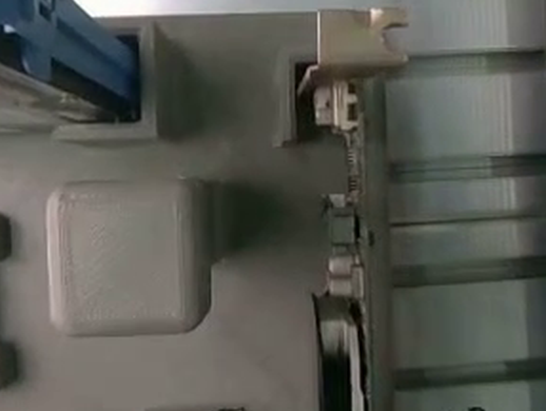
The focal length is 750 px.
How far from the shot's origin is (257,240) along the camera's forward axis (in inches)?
11.05

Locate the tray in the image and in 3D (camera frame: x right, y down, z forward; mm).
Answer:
[250,130], at (-8, -28, 279)

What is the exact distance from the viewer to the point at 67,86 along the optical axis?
181 millimetres

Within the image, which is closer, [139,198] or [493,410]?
[139,198]

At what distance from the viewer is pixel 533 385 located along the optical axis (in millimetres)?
284

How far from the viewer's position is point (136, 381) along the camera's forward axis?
28.3 centimetres

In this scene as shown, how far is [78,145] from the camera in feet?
0.90

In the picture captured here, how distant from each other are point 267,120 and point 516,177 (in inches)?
3.84

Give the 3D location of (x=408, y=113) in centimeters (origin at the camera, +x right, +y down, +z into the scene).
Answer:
(5.2, -3.5, 28.3)

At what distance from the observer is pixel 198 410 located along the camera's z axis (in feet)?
0.93

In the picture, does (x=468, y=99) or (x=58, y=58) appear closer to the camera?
(x=58, y=58)

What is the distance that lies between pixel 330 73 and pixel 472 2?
0.13m

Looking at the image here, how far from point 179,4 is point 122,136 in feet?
0.23

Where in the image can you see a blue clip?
(21,2)

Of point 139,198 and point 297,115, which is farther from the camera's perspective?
point 297,115

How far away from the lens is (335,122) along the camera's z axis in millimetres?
203

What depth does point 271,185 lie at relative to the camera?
280 mm

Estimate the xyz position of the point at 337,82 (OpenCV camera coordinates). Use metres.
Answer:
(0.017, -0.032, 0.197)

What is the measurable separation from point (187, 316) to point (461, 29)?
186mm
